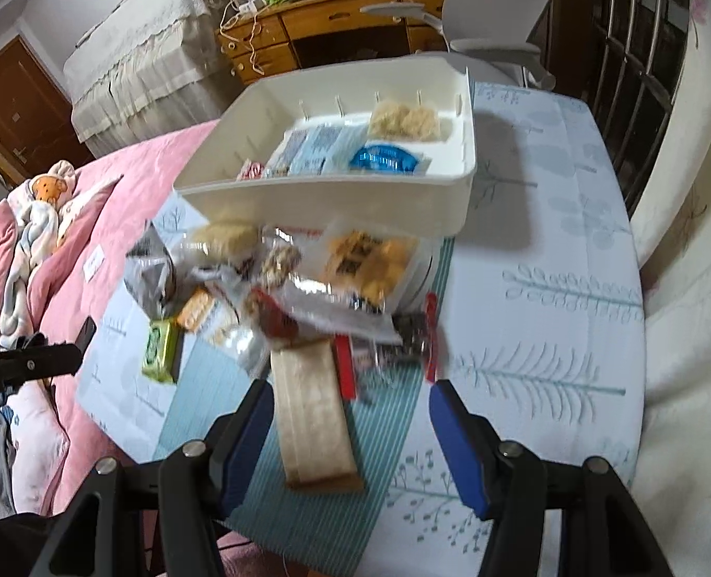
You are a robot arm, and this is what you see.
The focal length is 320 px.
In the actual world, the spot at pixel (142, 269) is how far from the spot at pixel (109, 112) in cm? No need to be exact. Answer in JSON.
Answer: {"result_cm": 205}
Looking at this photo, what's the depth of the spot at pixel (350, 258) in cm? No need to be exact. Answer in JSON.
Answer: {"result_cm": 24}
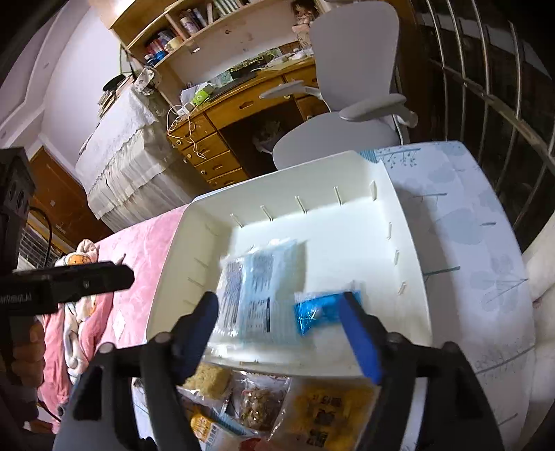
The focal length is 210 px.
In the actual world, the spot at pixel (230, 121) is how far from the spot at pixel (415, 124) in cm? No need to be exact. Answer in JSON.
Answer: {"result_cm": 94}
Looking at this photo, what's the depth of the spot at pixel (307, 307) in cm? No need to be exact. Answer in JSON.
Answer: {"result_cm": 23}
